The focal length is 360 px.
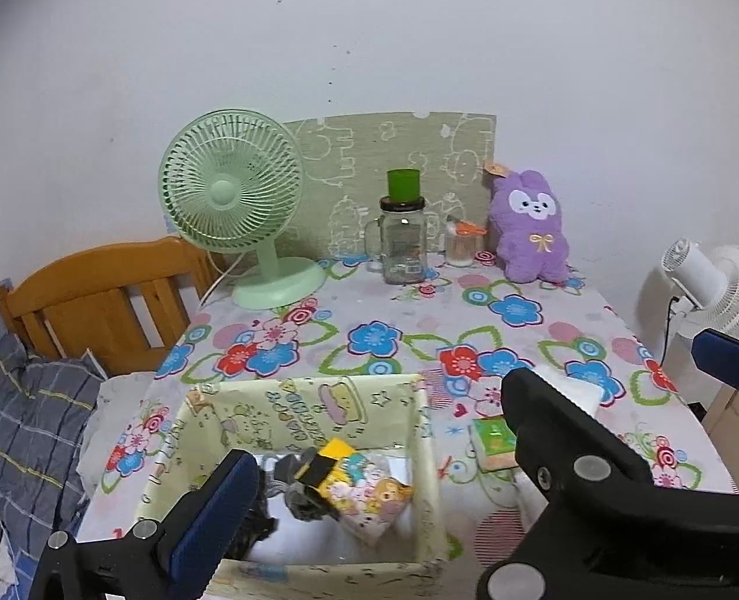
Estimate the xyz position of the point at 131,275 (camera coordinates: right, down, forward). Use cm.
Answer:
(-55.3, -7.7, 70.8)

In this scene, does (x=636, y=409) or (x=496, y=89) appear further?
(x=496, y=89)

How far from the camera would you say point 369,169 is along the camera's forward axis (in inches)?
25.56

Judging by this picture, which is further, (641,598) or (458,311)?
(458,311)

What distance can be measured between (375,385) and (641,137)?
771 millimetres

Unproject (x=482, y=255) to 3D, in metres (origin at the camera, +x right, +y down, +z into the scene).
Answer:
(0.223, -0.092, 0.691)

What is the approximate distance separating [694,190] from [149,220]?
1272 mm

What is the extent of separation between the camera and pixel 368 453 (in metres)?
0.294

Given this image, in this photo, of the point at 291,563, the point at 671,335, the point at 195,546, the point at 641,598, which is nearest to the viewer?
the point at 641,598

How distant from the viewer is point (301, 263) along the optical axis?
0.666 m

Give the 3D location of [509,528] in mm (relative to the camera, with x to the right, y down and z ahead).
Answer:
(109, 180, 229)

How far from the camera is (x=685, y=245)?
53.6 cm

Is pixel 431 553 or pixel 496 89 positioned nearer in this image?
pixel 431 553

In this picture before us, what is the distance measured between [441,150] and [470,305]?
306mm

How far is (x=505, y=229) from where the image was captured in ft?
1.947

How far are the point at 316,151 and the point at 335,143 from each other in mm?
37

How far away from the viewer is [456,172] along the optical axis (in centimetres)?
64.5

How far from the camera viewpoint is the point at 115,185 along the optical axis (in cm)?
63.5

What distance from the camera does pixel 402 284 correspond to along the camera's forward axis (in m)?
0.603

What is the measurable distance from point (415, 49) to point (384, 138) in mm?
185

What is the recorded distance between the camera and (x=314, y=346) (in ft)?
1.554

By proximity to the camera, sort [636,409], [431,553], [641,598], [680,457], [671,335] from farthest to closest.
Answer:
[671,335]
[636,409]
[680,457]
[431,553]
[641,598]

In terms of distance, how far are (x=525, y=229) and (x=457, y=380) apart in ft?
1.055
